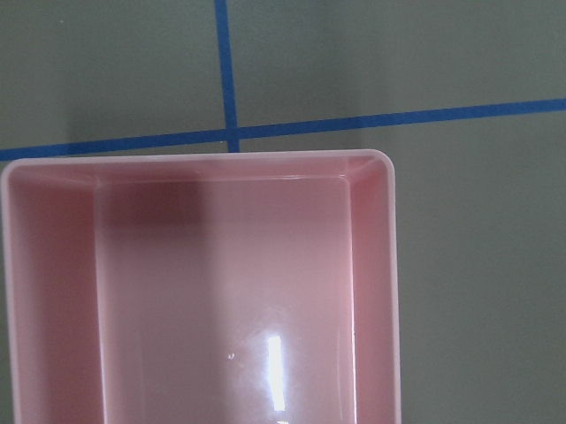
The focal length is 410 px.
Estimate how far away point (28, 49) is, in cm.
35.0
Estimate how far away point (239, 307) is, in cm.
35.3
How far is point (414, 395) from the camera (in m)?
0.358
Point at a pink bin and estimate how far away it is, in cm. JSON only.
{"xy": [215, 289], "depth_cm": 35.2}
